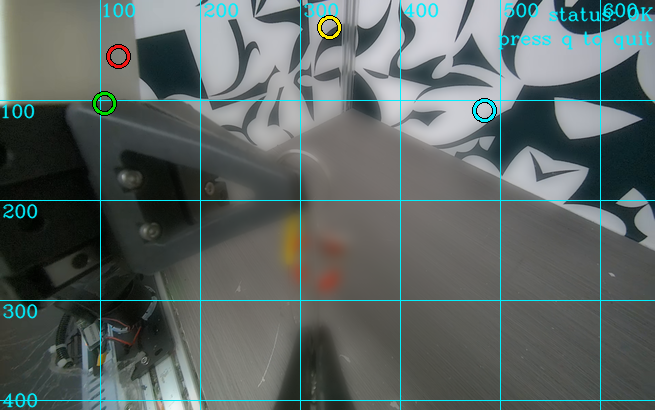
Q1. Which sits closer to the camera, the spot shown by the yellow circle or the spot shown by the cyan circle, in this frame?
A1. It looks like the spot shown by the cyan circle is nearer.

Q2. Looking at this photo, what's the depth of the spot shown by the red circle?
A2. It's roughly 0.103 meters from the lens.

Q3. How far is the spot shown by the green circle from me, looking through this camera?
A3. It's 0.083 meters away.

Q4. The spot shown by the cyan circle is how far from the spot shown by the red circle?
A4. That's roughly 0.684 meters.

